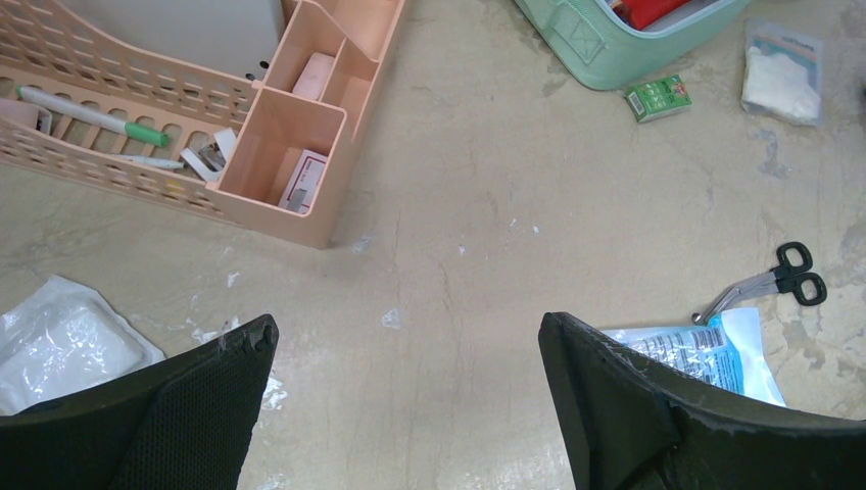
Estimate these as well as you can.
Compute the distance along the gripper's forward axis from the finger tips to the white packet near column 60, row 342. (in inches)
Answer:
3.2
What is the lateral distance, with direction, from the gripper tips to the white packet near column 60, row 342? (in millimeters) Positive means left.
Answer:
269
